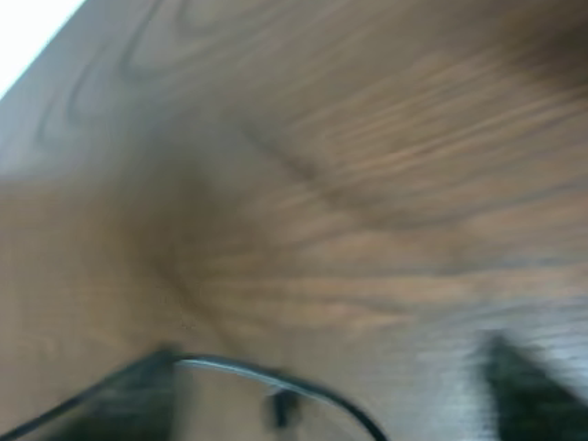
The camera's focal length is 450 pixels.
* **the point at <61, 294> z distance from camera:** 506 mm.
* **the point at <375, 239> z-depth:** 241 mm.
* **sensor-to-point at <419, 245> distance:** 224 mm.
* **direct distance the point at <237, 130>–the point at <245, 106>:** 17 mm.
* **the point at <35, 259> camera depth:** 555 mm.
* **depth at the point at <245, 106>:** 307 mm.
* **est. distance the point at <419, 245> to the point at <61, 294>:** 432 mm.
